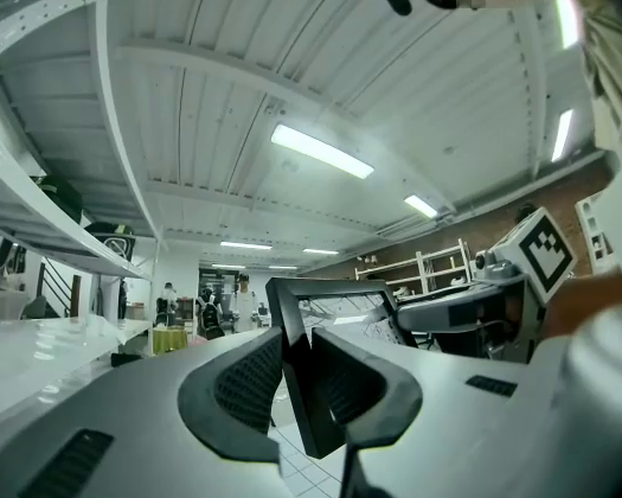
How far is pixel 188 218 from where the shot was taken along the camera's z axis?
129.84 inches

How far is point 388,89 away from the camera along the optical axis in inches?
50.37

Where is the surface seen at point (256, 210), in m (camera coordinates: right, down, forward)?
(-0.933, -0.665, 2.941)

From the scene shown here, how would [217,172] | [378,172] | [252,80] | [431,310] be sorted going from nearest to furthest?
[431,310]
[252,80]
[217,172]
[378,172]

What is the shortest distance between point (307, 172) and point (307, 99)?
4.086ft

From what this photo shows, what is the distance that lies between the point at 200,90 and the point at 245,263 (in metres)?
4.51

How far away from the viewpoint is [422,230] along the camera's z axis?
169.13 inches

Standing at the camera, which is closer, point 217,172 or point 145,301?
point 217,172

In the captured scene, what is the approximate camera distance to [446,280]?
3.71 meters

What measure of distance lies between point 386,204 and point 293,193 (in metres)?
1.92

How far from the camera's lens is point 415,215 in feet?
12.98

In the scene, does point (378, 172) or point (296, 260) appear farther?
point (296, 260)

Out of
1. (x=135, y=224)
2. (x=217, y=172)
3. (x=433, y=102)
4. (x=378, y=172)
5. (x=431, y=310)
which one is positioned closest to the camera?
(x=431, y=310)

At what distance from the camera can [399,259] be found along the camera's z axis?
4.78m

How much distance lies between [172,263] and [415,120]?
6319 mm

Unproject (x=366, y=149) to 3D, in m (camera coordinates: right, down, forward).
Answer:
(0.720, -1.236, 2.049)

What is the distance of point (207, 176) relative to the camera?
2.21m

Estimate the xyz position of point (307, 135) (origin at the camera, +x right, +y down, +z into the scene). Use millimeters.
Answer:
(-16, -983, 1396)

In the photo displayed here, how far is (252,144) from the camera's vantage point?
71.29 inches

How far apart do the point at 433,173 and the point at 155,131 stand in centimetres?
386.8

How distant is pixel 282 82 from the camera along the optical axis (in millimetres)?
1076

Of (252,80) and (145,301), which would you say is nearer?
(252,80)

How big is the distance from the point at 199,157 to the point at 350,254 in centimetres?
453.0
